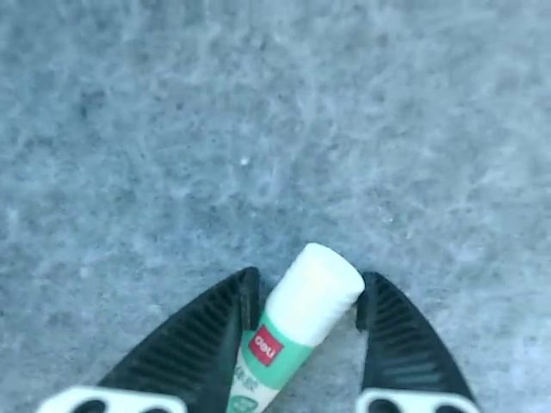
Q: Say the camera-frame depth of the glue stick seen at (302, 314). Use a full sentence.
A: The glue stick seen at (302, 314) sits 4.4 inches from the camera.
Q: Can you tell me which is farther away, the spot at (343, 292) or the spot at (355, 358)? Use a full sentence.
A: In terms of distance to the camera, between the spot at (343, 292) and the spot at (355, 358) the larger belongs to the spot at (355, 358).
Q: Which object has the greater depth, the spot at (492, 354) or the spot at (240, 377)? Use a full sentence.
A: In terms of distance to the camera, between the spot at (492, 354) and the spot at (240, 377) the larger belongs to the spot at (492, 354).
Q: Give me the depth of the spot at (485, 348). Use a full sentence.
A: The camera sees the spot at (485, 348) at a depth of 5.7 inches.
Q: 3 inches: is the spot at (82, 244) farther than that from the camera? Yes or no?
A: Yes
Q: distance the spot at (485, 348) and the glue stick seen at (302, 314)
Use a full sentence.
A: The Euclidean distance from the spot at (485, 348) to the glue stick seen at (302, 314) measures 3.2 inches.
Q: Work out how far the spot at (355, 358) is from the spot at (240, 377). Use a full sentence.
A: The straight-line distance between the spot at (355, 358) and the spot at (240, 377) is 2.0 inches.
